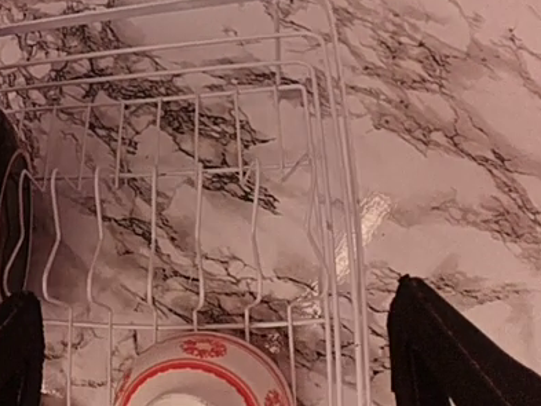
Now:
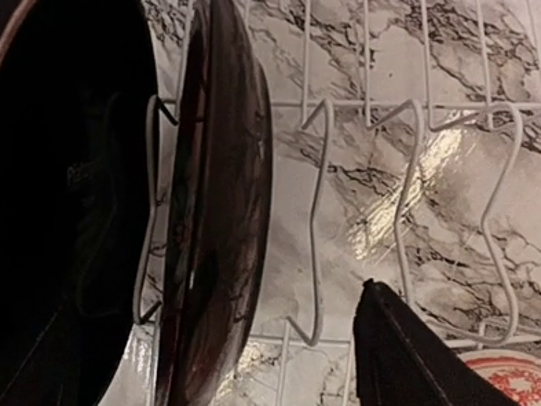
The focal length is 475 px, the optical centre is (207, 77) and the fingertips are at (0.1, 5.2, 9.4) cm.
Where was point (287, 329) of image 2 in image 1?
[84, 323]
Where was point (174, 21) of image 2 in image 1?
[19, 130]
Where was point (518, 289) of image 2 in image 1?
[240, 297]
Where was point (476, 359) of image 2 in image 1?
[185, 334]
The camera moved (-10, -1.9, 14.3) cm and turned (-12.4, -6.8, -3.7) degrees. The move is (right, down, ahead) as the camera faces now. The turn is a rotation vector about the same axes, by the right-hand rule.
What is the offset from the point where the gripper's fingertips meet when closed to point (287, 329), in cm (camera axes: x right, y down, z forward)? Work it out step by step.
Same point in image 1: (84, 323)
Lens distortion: too large to triangulate
Depth by eye ≈ 20.8 cm
Right of the camera ≈ 3.9 cm
Down from the camera ≈ 12.3 cm
Offset = (right, down, depth) - fingertips = (3.9, 12.3, 20.8) - (0.1, 5.2, 9.4) = (3.8, 7.1, 11.4) cm
Between the fingers? no
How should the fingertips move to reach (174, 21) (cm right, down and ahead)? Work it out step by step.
Same point in image 1: (19, 130)
Lens distortion: too large to triangulate
Depth by eye ≈ 27.5 cm
Right of the camera = (x - centre x) × depth / focal length = (174 - 207) × 27.5 / 475 = -1.9 cm
Down from the camera = (y - centre y) × depth / focal length = (21 - 77) × 27.5 / 475 = -3.2 cm
Offset = (right, down, depth) - fingertips = (-1.9, -3.2, 27.5) - (0.1, 5.2, 9.4) = (-2.0, -8.4, 18.1) cm
Between the fingers? no
